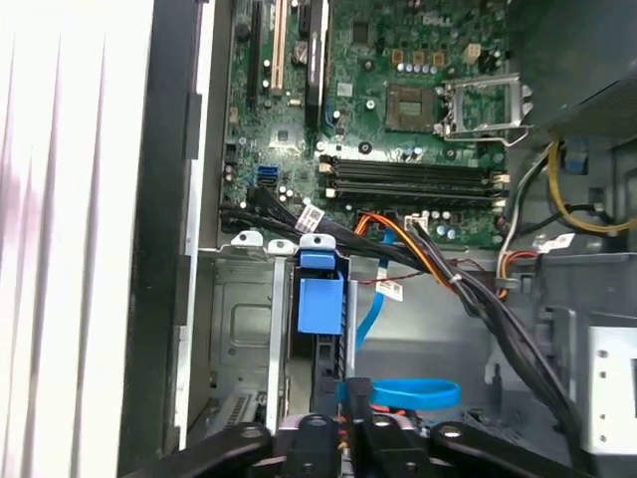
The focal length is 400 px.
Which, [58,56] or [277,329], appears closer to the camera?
[277,329]

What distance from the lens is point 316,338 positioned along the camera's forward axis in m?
0.195

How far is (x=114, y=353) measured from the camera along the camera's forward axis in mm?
337

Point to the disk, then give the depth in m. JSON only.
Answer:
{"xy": [318, 299], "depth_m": 0.191}

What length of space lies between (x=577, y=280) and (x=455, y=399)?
0.122m

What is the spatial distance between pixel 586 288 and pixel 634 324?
0.125ft

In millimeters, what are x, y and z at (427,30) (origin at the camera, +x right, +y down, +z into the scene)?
(99, -193, 351)

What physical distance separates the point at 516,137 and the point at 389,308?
7.12 inches

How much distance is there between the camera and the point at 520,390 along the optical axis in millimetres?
313

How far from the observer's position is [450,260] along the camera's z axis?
13.50 inches

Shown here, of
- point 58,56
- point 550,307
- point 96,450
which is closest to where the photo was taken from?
point 550,307

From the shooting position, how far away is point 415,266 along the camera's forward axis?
0.288 m

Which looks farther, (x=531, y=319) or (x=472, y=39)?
(x=472, y=39)

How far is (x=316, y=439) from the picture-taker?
0.106m

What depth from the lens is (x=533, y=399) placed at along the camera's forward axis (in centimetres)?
29.6

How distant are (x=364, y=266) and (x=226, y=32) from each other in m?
0.226

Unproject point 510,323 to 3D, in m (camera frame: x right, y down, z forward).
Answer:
(0.127, 0.051, 0.258)

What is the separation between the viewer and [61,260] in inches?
13.47
